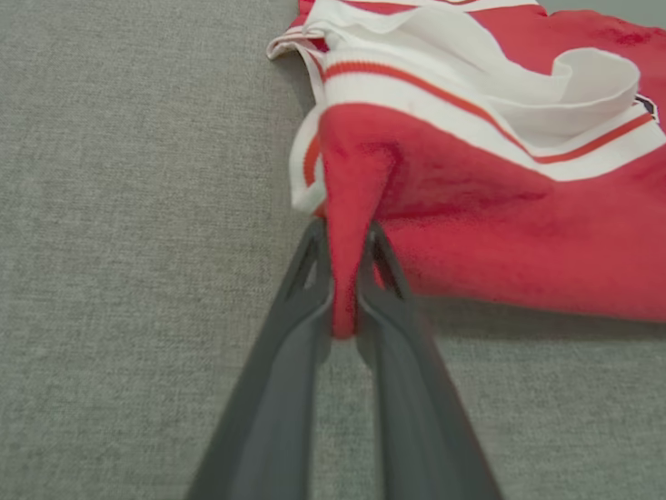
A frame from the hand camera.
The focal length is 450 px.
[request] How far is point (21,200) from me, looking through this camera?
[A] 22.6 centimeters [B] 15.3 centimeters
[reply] B
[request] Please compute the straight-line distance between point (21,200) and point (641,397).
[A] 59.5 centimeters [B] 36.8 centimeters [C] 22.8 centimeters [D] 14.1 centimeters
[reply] C
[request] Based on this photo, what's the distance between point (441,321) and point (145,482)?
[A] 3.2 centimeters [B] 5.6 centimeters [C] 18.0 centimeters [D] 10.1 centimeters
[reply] D
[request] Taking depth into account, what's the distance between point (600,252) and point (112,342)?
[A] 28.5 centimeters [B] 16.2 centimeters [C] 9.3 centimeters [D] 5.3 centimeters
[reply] B
